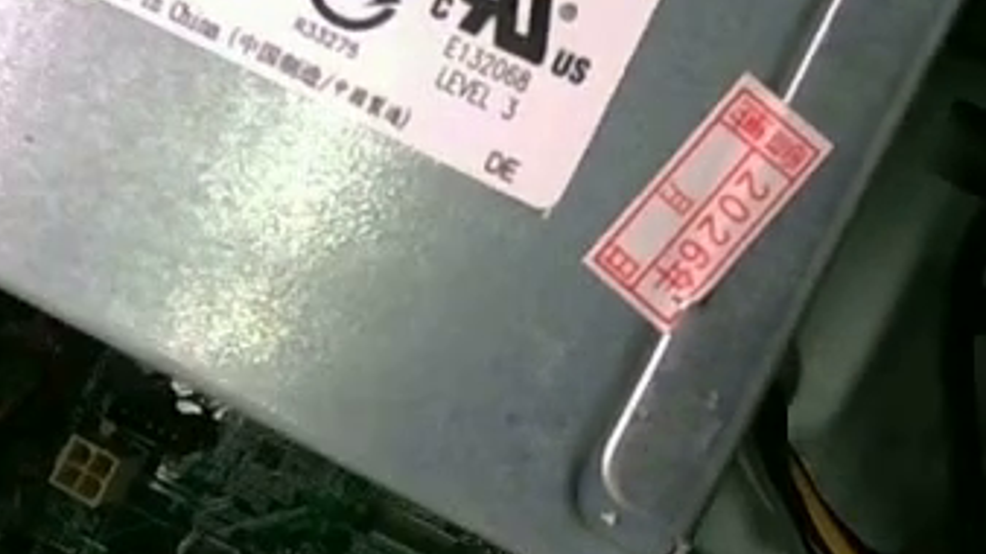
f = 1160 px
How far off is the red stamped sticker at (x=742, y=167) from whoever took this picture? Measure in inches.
Approx. 2.7 in
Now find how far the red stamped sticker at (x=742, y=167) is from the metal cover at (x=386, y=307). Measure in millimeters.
Approx. 23 mm
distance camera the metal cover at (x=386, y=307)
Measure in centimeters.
Approx. 7.0 cm
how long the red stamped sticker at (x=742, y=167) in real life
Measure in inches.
Approx. 0.6 in
